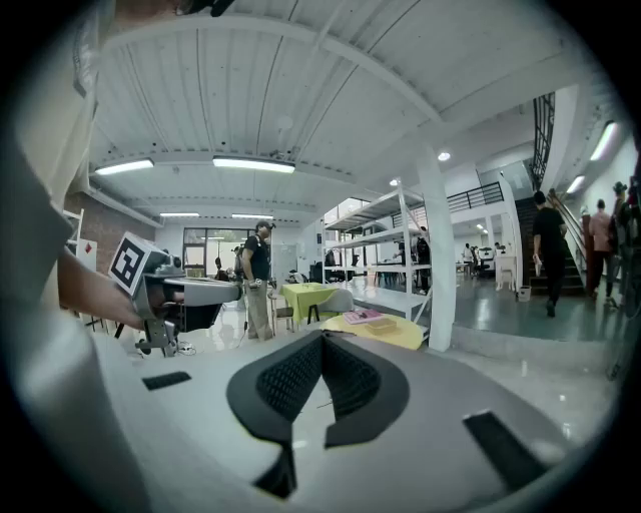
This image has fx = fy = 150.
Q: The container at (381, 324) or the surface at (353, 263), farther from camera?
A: the surface at (353, 263)
